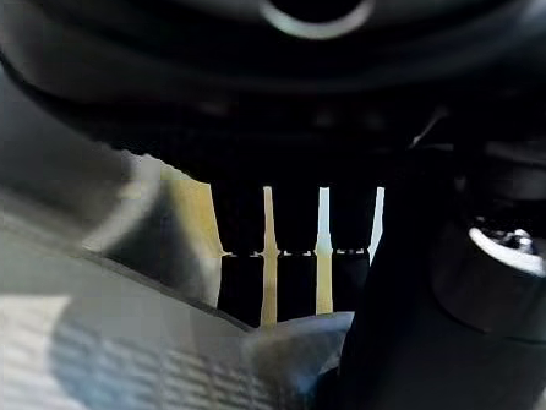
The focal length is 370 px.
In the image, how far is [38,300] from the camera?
73mm

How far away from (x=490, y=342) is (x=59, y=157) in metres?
0.12

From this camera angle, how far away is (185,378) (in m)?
0.08

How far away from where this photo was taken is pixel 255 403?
0.274 feet

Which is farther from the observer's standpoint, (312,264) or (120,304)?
(312,264)

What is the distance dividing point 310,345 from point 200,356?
2.8 cm

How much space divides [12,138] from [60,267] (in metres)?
0.05

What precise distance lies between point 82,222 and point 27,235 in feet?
0.17

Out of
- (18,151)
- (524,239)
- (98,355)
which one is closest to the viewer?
(524,239)

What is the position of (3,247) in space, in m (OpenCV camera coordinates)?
(-0.047, 0.008, 0.074)

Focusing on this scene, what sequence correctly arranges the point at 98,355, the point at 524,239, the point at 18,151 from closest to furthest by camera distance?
the point at 524,239
the point at 98,355
the point at 18,151

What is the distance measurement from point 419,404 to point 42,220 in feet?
0.40

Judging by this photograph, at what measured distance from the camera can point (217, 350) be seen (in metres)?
0.09

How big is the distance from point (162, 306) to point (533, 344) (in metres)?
0.07

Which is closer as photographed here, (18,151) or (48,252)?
(48,252)

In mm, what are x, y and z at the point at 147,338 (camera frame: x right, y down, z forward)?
(-26, 28, 80)

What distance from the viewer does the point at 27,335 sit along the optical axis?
68mm

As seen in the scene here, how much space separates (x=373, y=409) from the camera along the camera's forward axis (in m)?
0.07

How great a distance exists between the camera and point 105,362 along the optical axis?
0.237 ft

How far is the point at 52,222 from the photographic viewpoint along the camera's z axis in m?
0.13

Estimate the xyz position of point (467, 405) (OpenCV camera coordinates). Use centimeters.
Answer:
(3.4, 3.5, 5.8)

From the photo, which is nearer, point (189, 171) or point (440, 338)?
point (440, 338)

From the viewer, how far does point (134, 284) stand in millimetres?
86
